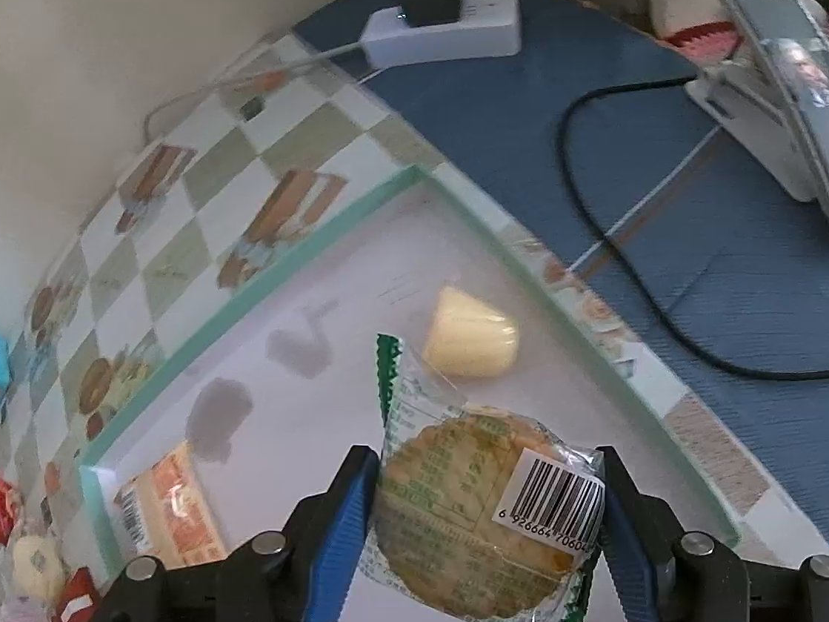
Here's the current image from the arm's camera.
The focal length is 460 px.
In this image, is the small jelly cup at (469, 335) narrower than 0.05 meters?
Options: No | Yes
Yes
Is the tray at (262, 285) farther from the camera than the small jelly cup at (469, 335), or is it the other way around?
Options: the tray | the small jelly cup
the tray
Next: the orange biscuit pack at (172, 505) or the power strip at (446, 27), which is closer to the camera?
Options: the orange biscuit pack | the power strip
the orange biscuit pack
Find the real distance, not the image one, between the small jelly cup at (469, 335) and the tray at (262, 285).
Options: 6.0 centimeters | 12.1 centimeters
12.1 centimeters
